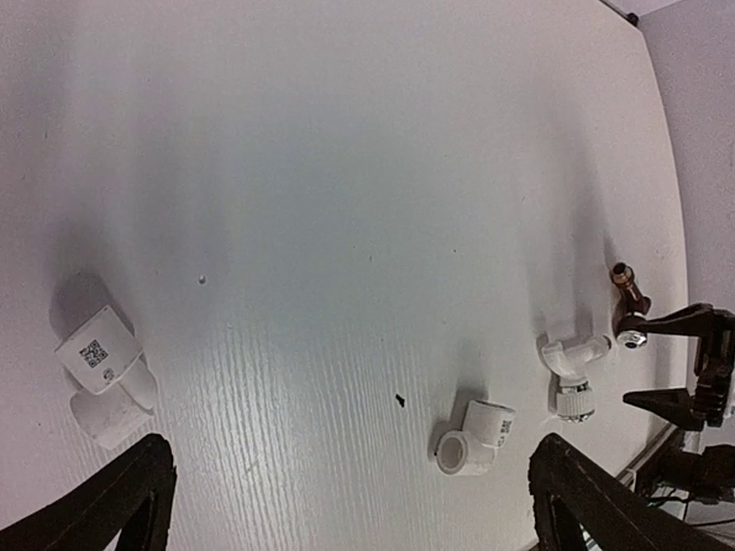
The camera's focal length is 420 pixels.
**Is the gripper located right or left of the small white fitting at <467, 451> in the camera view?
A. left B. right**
A

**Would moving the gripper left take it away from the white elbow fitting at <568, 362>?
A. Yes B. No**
A

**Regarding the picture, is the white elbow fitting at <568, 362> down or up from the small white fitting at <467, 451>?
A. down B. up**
B

